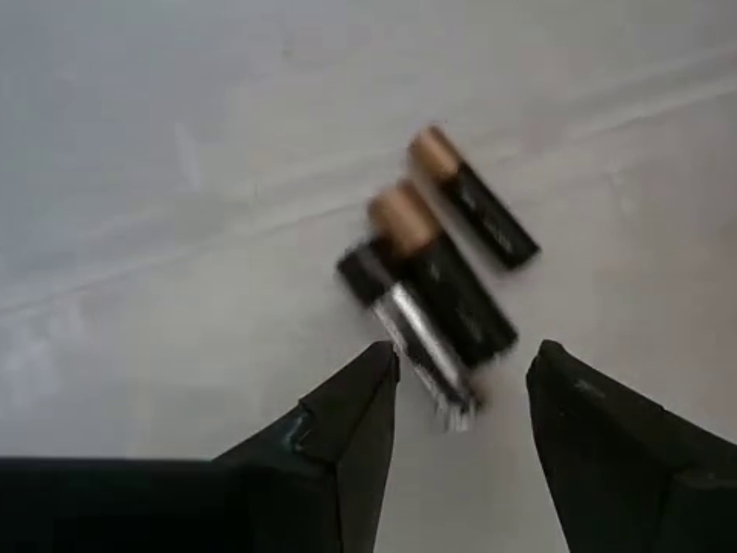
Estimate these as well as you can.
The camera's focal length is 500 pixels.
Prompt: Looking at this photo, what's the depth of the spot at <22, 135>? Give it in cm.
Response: 14.1 centimeters

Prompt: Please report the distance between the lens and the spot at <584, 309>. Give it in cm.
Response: 14.0 centimeters

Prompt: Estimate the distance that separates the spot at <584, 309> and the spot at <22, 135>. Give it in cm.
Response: 16.4 centimeters

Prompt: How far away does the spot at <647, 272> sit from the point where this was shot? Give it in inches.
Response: 5.6 inches

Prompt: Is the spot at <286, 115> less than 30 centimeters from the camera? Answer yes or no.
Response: yes

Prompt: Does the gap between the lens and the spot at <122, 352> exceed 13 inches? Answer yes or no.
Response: no

